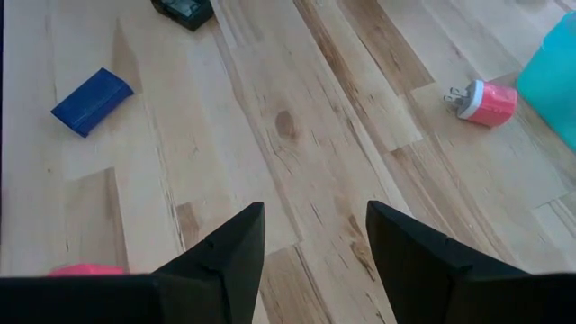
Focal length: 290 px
| estimated depth of the blue block at 99,95 | 26.7 cm |
| the blue block at 99,95 grasp width | 3.6 cm |
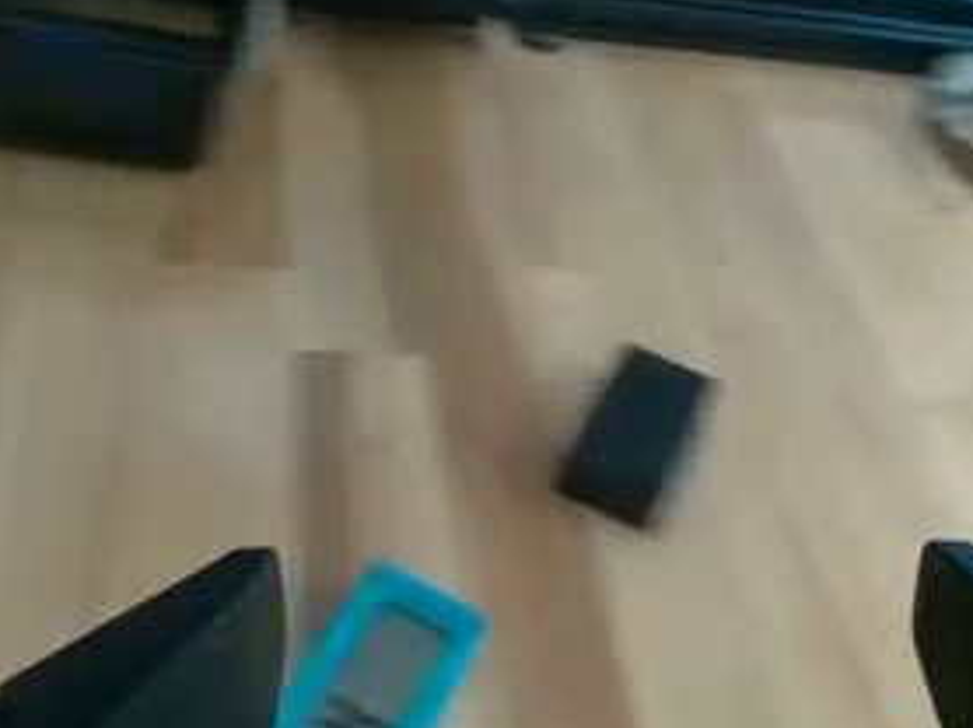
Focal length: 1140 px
| estimated depth of the black block at 628,449 | 35.2 cm |
| the black block at 628,449 grasp width | 3.2 cm |
